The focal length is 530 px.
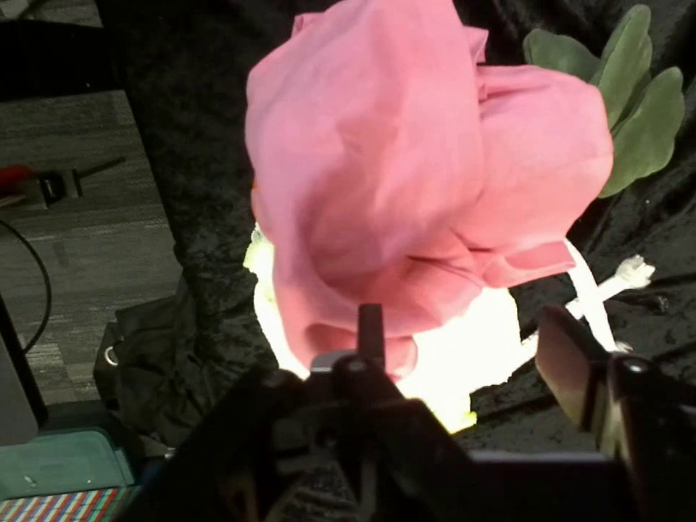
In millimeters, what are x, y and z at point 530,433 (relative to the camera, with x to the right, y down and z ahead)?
(146, 138, 421)

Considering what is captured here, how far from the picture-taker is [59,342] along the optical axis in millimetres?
1456

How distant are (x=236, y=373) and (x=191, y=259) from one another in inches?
3.81

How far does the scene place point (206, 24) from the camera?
32.9 centimetres

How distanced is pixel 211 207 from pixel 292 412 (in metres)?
0.28

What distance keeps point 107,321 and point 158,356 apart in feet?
0.57

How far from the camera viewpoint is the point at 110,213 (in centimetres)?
131.8

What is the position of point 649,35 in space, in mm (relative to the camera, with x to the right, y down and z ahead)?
(181, -136, 314)

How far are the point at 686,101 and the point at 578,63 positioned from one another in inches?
2.93

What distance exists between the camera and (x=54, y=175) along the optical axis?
0.42 m

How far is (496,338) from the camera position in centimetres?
33.0

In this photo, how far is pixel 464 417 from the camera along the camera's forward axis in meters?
0.39

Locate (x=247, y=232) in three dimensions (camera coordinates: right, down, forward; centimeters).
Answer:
(-7.0, -2.0, 37.5)

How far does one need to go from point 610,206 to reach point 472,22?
0.15 metres

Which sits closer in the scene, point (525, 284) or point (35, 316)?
point (525, 284)

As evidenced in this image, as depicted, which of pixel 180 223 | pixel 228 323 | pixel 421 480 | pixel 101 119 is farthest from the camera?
pixel 101 119

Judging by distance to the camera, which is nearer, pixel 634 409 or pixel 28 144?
pixel 634 409

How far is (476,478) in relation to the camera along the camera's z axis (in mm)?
78

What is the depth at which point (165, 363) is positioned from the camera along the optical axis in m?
1.39

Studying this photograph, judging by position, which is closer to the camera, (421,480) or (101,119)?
(421,480)

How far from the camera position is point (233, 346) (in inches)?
16.05

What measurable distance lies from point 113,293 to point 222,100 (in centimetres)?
119.1

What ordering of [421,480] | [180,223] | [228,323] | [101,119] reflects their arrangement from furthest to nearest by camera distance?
[101,119] → [228,323] → [180,223] → [421,480]
